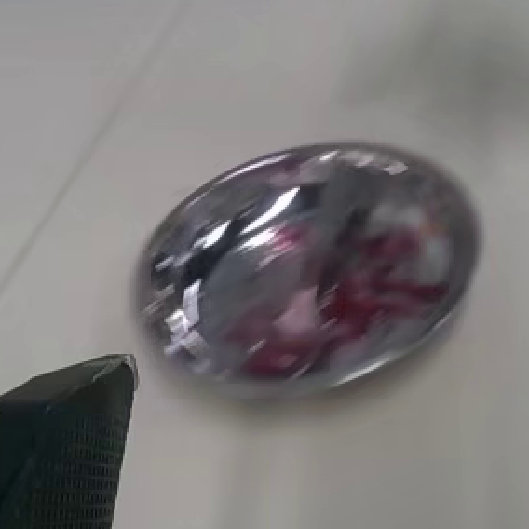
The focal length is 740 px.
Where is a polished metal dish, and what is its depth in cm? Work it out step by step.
Position in the image: (319, 261)
Edges: (150, 333), (468, 201)
Apparent size = √((468 − 150)² + (333 − 201)²) = 344 px
Actual size ≈ 13.2 cm
Depth = focal length × actual size / apparent size = 740 × 13.2 / 344 = 28.4 cm
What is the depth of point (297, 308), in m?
0.29
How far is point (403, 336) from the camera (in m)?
0.26
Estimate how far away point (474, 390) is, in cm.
25.8
